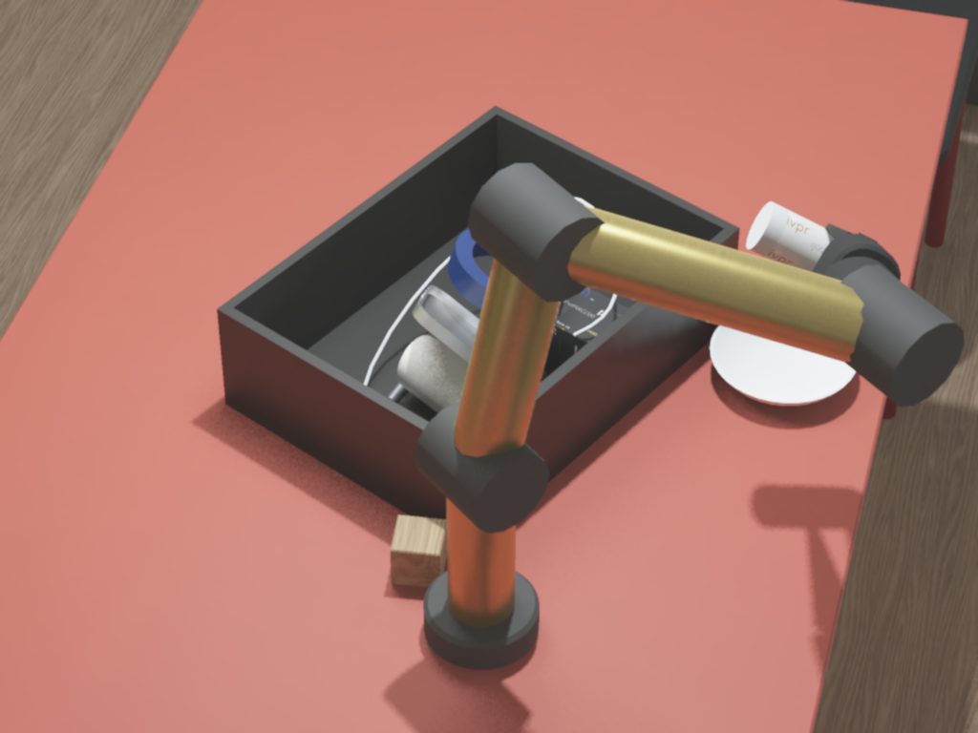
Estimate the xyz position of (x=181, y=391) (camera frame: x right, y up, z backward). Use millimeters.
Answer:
(-291, -24, -2479)

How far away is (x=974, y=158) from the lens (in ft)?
13.046

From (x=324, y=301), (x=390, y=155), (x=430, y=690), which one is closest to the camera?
(x=430, y=690)

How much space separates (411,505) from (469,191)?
41.3 cm

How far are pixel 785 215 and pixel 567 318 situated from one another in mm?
292

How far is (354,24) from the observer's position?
2.919 metres

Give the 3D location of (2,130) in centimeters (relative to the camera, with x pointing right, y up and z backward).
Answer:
(-74.9, 36.4, -402.3)

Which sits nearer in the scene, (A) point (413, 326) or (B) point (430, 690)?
(B) point (430, 690)

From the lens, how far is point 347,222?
2.476 metres

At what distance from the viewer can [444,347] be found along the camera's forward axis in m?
2.421

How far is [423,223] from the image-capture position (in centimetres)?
258.4

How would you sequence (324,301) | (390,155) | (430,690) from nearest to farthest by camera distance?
(430,690)
(324,301)
(390,155)

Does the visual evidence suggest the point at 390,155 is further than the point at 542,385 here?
Yes

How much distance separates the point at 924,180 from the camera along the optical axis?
2716 mm

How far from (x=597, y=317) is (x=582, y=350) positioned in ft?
0.346

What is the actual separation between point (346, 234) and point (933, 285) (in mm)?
1495

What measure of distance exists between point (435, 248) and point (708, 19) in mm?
506

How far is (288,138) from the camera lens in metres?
2.766

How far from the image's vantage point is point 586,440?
241.5cm

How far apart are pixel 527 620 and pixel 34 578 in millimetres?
442

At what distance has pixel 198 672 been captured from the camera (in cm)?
222.3

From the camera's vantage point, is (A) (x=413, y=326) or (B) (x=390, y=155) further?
(B) (x=390, y=155)

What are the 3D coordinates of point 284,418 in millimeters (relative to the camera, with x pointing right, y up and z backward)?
(-189, -48, -2411)
